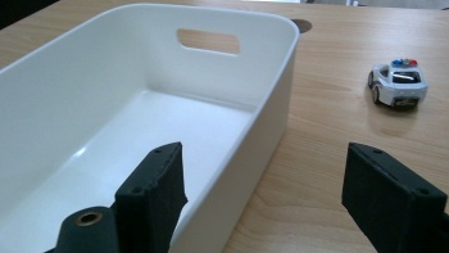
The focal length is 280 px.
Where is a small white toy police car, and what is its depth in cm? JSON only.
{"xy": [397, 85], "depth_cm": 24.9}
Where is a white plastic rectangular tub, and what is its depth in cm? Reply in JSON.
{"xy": [116, 91], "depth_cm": 29.7}
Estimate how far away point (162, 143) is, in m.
0.270
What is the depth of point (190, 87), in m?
0.310
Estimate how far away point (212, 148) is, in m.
0.259
